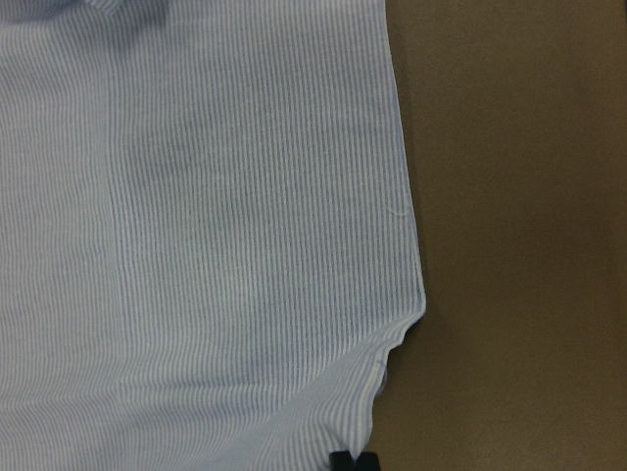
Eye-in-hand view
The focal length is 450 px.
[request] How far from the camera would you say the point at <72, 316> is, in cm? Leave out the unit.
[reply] 24.6
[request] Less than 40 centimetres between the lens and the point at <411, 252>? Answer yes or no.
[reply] yes
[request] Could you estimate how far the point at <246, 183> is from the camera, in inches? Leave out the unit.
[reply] 9.1
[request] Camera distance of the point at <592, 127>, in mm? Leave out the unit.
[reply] 209
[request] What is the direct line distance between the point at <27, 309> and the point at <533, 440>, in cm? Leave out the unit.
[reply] 27.1
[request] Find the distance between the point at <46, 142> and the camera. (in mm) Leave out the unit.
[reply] 247
